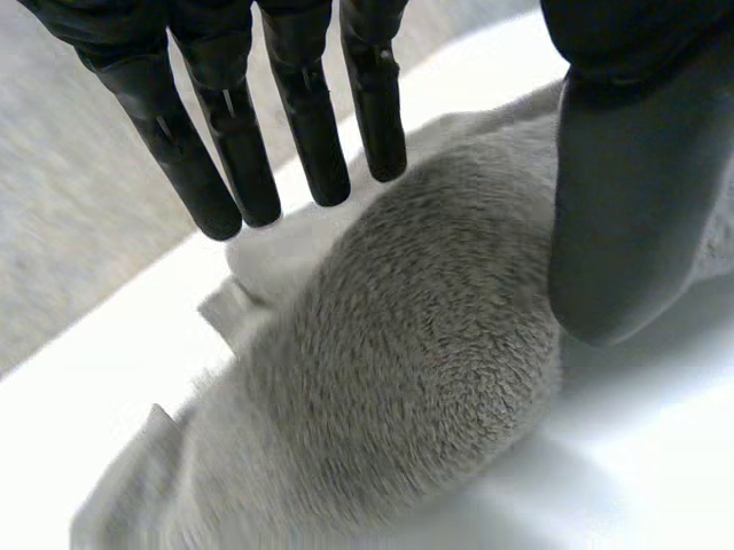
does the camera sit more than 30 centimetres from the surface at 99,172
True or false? true
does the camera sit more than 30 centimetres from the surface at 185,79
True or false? true
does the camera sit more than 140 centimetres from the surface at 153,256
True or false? false
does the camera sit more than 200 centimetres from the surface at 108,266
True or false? false
